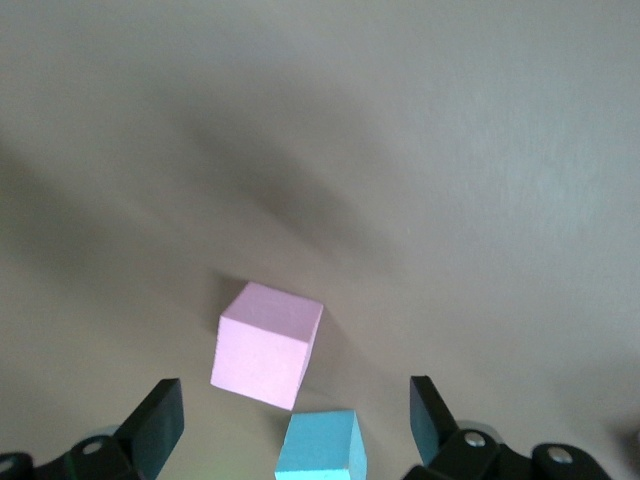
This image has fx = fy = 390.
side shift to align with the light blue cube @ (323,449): Right: 1.3 centimeters
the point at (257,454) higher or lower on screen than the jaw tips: Lower
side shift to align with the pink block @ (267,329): Left: 2.4 centimeters
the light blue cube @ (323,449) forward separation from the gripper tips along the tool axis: 12.4 centimeters
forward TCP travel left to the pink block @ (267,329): 9.0 centimeters
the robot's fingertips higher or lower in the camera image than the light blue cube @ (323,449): Higher
